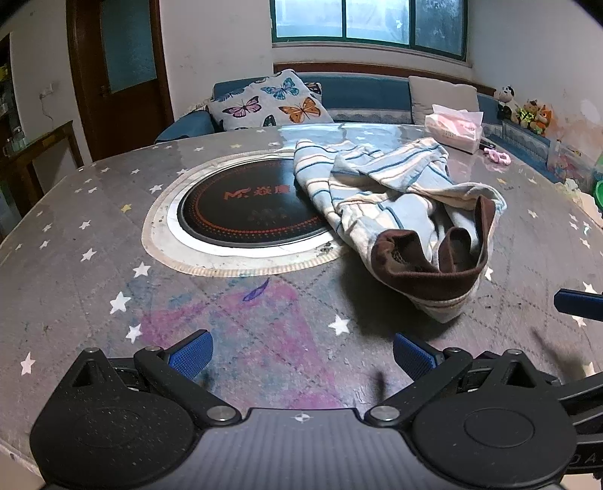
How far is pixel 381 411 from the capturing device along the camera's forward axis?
61 mm

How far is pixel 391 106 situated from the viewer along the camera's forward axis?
5.602 feet

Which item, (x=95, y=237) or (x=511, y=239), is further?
(x=95, y=237)

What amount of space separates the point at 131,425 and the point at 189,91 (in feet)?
7.212

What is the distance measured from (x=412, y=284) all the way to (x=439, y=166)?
0.665 ft

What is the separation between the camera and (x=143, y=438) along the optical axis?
45 mm

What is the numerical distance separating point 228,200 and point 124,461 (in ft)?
1.108

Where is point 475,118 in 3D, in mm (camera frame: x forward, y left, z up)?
(464, -372, 319)

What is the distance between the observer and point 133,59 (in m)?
1.565

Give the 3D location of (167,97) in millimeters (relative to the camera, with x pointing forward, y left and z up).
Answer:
(1625, 1003, 1234)

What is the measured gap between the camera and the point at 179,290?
0.744 ft

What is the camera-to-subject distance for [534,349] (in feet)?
0.531

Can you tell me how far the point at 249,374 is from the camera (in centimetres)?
17.1

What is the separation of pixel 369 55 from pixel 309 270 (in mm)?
2623

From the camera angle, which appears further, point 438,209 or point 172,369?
point 438,209

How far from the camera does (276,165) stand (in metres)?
0.422

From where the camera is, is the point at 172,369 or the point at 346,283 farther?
the point at 346,283

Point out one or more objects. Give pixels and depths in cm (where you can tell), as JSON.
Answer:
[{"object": "pink tissue pack", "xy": [452, 127], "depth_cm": 48.3}, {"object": "crumpled blue-and-cream striped garment", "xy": [399, 204], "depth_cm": 24.5}, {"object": "black cooktop disc", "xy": [241, 211], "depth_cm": 32.4}, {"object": "butterfly cushion", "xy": [271, 101], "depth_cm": 140.6}, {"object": "pink hair tie", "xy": [497, 155]}, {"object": "round table", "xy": [94, 233], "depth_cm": 30.6}]
